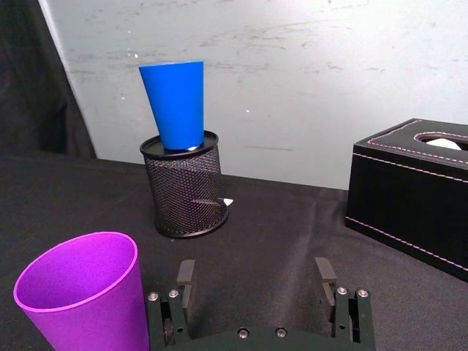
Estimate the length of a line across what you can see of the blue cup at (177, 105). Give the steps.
True size ~ 5.0 cm
Edges: (152, 107), (203, 104)
Size in the image = sqrt((203 - 152)**2 + (107 - 104)**2) = 51 px
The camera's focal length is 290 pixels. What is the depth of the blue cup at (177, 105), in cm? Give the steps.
Distance from the camera = focal length * true size / size in the image = 290 * 5.0 / 51 = 28.4 cm
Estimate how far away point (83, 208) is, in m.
0.399
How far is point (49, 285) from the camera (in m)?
0.170
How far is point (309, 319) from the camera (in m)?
0.213
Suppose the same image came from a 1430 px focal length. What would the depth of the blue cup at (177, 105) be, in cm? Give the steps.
Distance from the camera = focal length * true size / size in the image = 1430 * 5.0 / 51 = 140.2 cm
